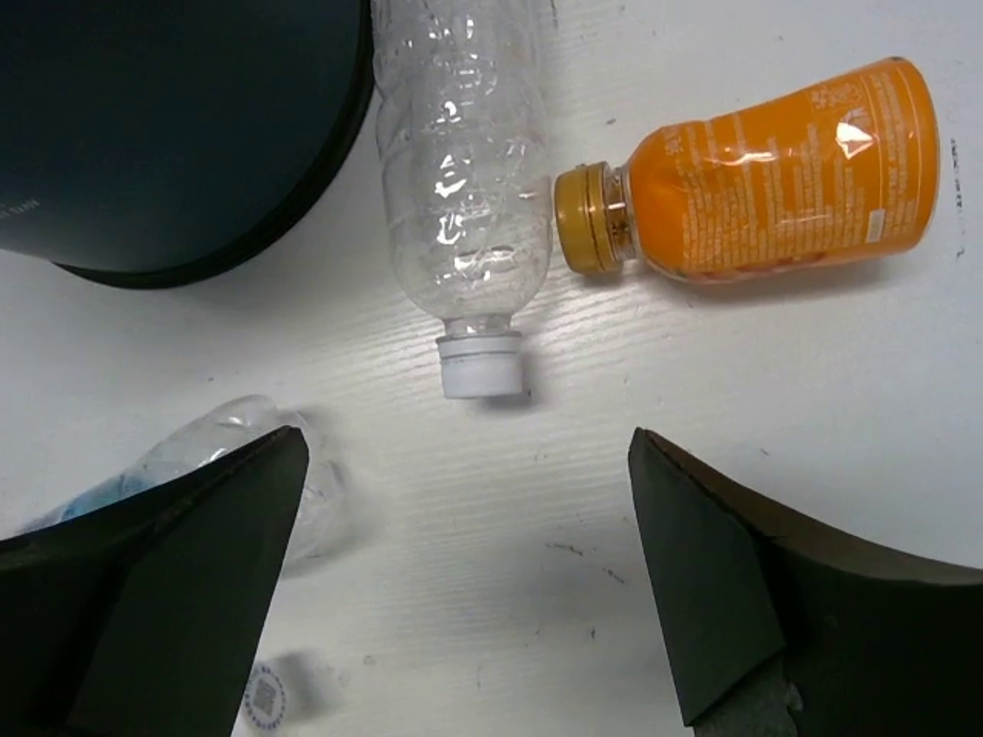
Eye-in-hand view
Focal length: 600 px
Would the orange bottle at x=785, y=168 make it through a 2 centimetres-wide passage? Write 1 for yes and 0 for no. 0
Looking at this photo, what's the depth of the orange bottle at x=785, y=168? 18.3 centimetres
